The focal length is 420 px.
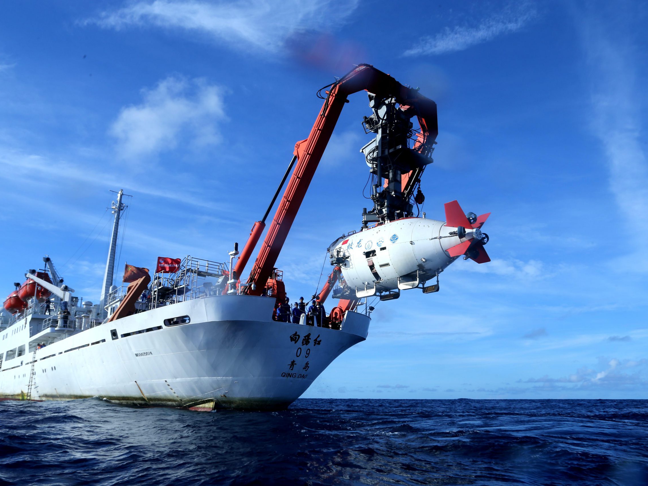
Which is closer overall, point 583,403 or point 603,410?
point 603,410

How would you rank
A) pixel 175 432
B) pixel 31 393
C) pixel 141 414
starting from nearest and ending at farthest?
pixel 175 432 → pixel 141 414 → pixel 31 393

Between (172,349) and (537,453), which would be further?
(172,349)

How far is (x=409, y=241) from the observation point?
68.7ft

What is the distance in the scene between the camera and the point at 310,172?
2419cm

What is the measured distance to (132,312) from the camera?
24882 millimetres

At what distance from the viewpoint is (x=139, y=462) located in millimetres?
10224

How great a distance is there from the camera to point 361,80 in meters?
24.6

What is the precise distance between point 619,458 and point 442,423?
965 cm

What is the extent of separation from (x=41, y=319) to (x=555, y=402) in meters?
82.8

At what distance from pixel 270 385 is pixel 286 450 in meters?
9.89

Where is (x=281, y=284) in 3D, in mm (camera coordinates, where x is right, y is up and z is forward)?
(-2645, -2591, 26359)

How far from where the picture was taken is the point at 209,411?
2059 centimetres

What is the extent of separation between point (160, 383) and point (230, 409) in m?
4.14

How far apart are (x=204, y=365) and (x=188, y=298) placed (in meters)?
5.40

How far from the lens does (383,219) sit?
2453 centimetres

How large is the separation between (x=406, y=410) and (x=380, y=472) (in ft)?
92.6

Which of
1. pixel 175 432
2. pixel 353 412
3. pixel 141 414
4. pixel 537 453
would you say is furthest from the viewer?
pixel 353 412

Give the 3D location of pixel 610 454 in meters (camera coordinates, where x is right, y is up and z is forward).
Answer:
(8.01, -5.90, 12.05)

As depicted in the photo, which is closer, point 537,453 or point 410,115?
point 537,453

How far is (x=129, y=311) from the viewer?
2458 centimetres

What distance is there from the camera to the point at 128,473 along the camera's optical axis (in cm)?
919

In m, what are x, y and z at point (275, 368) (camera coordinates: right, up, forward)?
(-2.44, -6.30, 21.19)
